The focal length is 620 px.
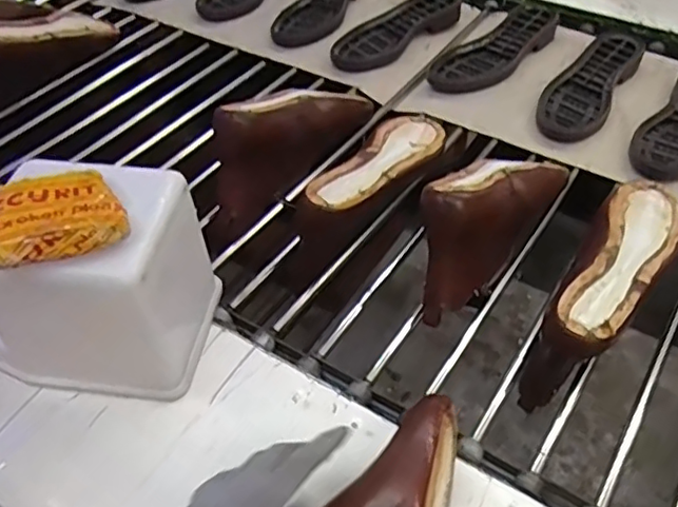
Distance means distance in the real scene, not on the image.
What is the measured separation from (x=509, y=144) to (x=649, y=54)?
0.365 metres

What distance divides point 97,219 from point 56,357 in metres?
0.170

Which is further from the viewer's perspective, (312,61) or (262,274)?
(312,61)

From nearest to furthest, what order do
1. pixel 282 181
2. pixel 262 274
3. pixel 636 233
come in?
pixel 636 233
pixel 262 274
pixel 282 181

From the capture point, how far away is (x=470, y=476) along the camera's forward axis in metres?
0.513

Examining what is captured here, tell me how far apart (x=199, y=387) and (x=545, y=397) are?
363 millimetres

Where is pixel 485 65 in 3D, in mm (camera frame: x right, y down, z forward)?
(231, -296, 989)

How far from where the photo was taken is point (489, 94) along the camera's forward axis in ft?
3.229

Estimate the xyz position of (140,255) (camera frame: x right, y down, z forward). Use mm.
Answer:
(-151, 2, 479)

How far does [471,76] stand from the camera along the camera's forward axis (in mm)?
963

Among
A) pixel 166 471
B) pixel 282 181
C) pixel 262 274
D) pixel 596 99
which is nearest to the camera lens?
pixel 166 471

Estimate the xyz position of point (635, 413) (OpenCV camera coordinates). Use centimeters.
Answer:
(28.7, 15.5, 59.7)

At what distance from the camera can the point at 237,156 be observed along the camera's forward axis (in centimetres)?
76.5

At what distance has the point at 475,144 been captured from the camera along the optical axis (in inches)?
35.14

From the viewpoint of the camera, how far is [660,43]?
3.419ft

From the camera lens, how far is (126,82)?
3.399 ft

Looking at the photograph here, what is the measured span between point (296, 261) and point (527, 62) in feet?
1.819

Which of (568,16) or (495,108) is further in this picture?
(568,16)

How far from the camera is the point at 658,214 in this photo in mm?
674

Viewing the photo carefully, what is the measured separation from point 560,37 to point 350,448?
83.8 cm

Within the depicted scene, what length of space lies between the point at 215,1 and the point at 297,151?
0.518 m

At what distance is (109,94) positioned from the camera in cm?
101.8

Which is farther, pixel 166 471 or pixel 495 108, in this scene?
pixel 495 108
